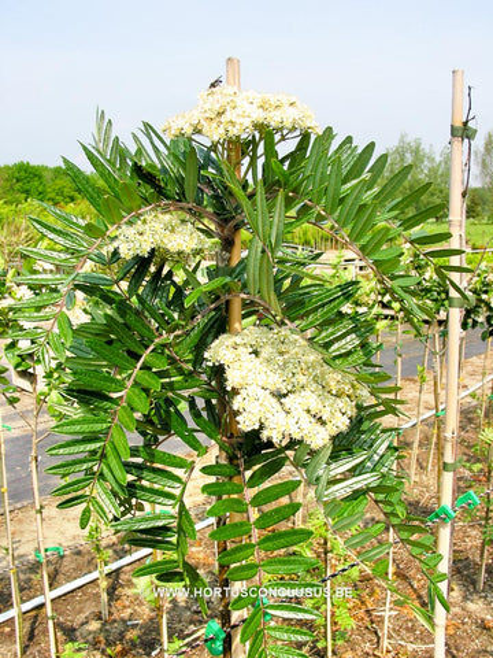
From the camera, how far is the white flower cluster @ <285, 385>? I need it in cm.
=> I'd estimate 73.3 centimeters.
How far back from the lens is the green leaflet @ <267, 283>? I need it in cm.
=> The depth is 69.1 centimeters.
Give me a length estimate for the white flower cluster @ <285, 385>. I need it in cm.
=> Approximately 12.6 centimeters.
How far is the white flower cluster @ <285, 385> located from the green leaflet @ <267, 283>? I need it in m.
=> Approximately 0.091 meters.
